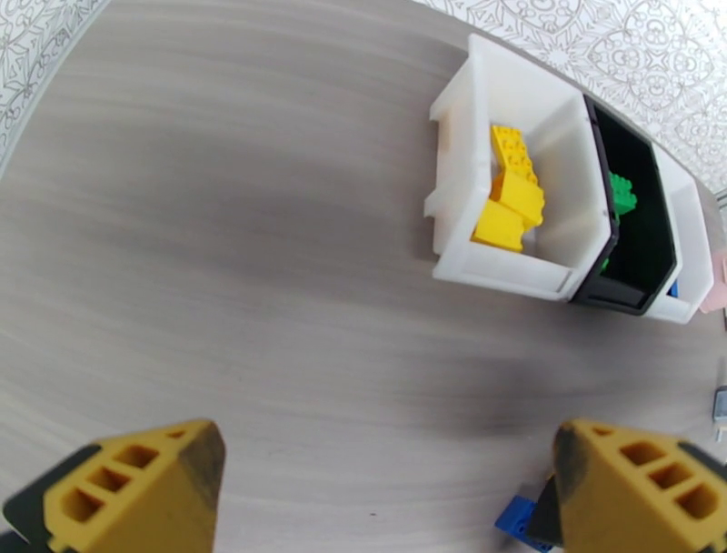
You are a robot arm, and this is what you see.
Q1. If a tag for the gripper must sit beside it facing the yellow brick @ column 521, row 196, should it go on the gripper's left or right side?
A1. right

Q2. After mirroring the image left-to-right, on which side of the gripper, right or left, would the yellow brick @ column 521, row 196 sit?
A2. left

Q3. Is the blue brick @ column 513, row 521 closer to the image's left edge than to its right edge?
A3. no

